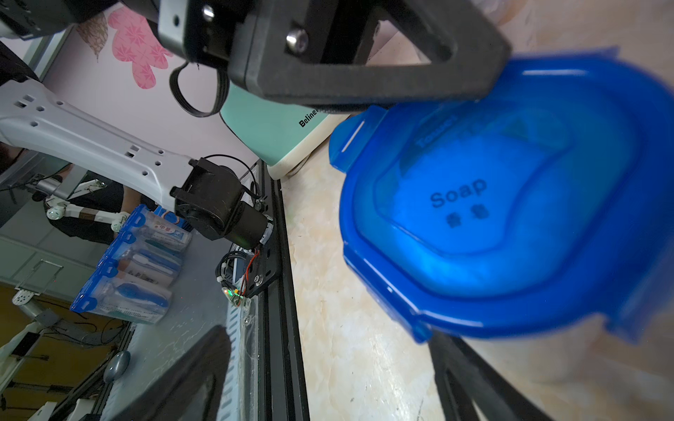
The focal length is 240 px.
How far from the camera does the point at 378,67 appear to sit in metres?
0.079

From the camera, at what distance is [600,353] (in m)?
0.129

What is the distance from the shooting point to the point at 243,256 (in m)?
0.443

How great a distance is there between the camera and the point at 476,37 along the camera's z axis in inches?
2.80

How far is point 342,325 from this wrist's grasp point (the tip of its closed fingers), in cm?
15.7

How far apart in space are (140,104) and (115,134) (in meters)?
0.336

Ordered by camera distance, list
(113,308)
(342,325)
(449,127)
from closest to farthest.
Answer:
(449,127), (342,325), (113,308)

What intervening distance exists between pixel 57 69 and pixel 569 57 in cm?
78.3

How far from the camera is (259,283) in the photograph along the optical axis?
342mm

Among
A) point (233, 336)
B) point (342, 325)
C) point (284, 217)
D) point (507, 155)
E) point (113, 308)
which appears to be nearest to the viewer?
point (507, 155)

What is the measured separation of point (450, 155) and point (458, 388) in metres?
0.074

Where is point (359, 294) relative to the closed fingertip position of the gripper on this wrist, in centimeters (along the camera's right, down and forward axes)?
(3.1, 3.7, 14.8)

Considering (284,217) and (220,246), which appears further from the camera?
(220,246)

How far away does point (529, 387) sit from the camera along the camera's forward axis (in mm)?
139

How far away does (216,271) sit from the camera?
0.438 m

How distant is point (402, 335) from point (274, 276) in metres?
0.197

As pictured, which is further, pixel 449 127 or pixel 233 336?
pixel 233 336

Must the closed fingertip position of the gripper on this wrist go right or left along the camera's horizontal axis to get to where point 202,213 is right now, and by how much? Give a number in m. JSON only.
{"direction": "left", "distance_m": 0.170}

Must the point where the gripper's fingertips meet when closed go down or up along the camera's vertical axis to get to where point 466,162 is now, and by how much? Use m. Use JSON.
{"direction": "up", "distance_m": 0.062}

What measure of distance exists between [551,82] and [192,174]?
360 mm

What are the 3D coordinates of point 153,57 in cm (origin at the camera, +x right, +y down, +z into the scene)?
(-37.8, -29.3, 50.9)

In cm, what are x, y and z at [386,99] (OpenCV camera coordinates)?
(2.0, -3.3, 8.1)

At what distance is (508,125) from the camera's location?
70mm

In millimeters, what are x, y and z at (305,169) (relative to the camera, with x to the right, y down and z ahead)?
(-45, -62, 468)

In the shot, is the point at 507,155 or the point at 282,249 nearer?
the point at 507,155

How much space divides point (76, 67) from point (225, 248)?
0.466 metres

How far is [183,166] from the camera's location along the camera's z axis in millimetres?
320
